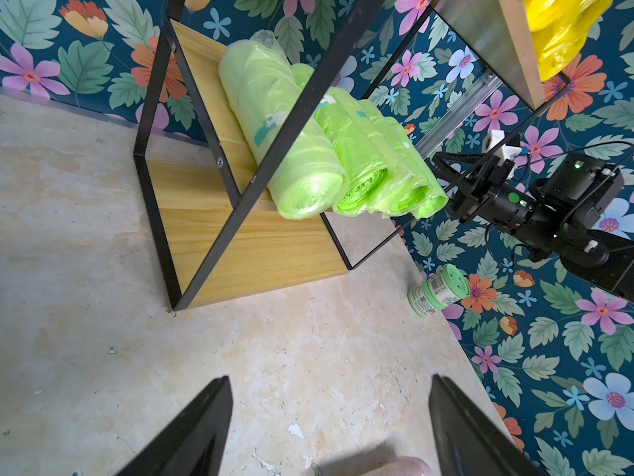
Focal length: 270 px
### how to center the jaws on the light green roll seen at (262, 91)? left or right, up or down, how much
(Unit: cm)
5.2 left, 9.1 up

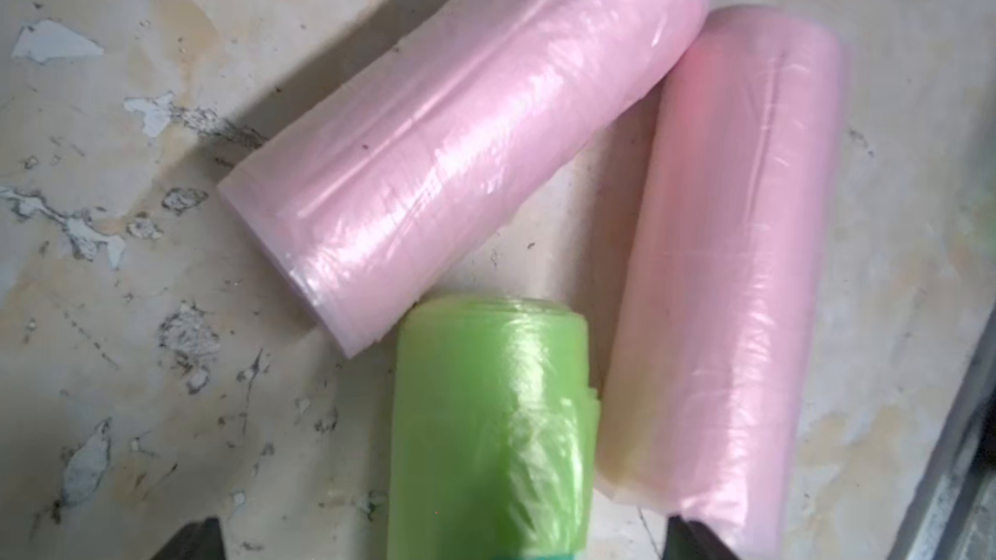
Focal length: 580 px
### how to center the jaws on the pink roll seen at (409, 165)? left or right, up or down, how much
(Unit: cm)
1.0 left, 4.1 up

